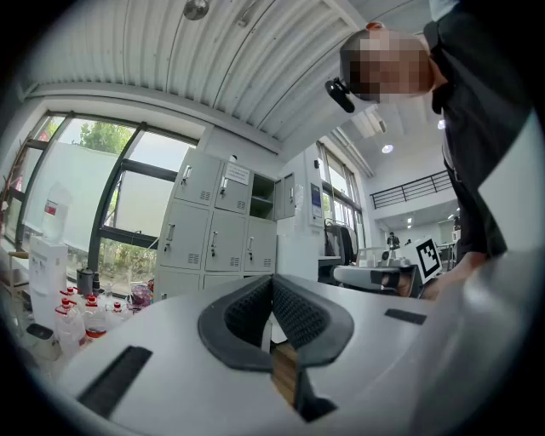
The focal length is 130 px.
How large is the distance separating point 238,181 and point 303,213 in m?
1.392

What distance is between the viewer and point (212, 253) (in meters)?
0.835

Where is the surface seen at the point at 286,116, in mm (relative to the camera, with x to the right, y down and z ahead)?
(208, -1448, 1593)

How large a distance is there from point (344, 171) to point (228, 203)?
5.329m

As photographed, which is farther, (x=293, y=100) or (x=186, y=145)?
(x=186, y=145)

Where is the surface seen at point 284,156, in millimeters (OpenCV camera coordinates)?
(214, -1011, 2066)

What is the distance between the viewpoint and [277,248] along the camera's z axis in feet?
3.923

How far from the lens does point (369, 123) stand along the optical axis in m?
3.353

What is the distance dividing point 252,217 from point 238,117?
5.318 ft

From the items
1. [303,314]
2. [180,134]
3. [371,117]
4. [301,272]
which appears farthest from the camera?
[371,117]

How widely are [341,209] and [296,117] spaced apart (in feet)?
10.034

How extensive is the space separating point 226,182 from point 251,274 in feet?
2.540

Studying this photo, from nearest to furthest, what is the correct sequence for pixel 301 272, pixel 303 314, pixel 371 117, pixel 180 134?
pixel 303 314, pixel 301 272, pixel 180 134, pixel 371 117

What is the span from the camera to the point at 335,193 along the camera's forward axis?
11.989 feet

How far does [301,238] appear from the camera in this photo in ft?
4.211

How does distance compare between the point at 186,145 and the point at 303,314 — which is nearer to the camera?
the point at 303,314

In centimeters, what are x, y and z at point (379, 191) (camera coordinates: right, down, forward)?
(498.9, -113.5, 492.0)

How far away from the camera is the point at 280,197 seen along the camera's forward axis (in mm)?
1211

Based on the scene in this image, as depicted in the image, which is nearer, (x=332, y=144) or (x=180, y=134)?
(x=180, y=134)

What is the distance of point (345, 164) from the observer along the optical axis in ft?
16.209

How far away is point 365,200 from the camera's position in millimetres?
4771

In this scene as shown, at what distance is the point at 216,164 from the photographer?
98.6 cm

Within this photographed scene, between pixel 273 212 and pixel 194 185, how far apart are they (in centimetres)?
72.7

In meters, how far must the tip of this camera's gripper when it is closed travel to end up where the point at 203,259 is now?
0.869

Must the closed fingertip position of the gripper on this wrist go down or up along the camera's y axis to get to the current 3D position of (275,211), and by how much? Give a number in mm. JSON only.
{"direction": "up", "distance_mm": 91}

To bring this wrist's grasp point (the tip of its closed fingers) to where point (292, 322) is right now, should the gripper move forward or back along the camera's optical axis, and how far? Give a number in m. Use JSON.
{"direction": "back", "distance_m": 0.033}

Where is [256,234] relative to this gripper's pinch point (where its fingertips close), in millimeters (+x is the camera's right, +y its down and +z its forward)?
(-139, 108, 960)
